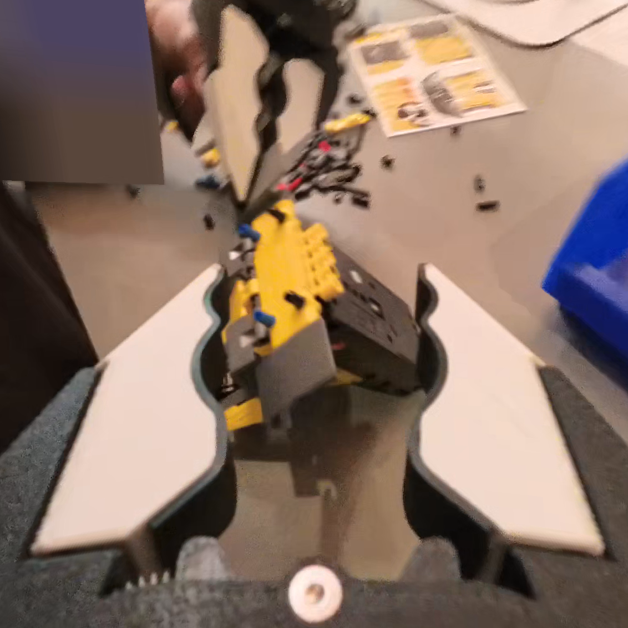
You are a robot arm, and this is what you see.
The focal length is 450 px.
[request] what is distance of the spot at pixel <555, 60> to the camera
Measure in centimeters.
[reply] The spot at pixel <555, 60> lies at roughly 44.0 cm from the camera.
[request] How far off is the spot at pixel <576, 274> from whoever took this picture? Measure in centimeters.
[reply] The spot at pixel <576, 274> lies at roughly 24.4 cm from the camera.
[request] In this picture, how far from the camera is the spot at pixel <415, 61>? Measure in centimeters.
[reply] In this image, the depth of the spot at pixel <415, 61> is roughly 46.1 cm.
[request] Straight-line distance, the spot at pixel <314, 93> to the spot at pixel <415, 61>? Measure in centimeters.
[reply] The spot at pixel <415, 61> lies at a distance from the spot at pixel <314, 93> of about 27.0 cm.
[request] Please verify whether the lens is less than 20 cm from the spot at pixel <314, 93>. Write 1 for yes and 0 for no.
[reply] 0
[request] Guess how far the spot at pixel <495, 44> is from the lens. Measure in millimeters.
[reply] Relative to the camera, the spot at pixel <495, 44> sits at a depth of 467 mm.
